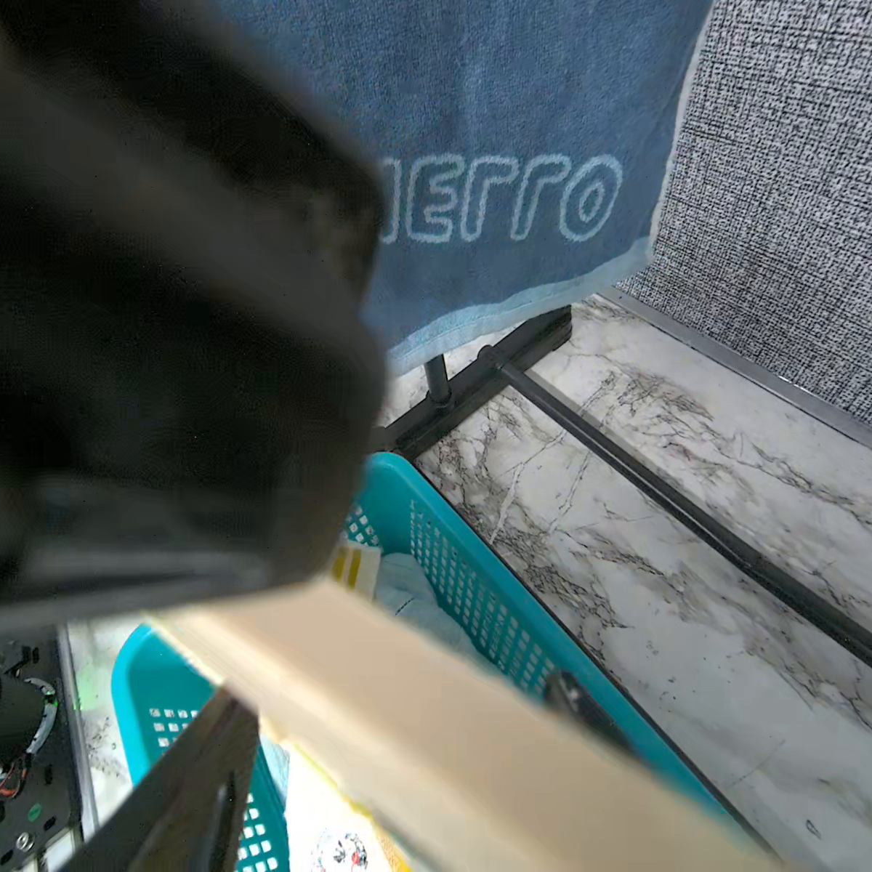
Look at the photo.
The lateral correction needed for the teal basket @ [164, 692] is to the left.
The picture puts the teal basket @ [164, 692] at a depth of 35.3 cm.
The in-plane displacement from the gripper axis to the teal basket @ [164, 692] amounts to 17.3 cm to the left and 23.2 cm down.
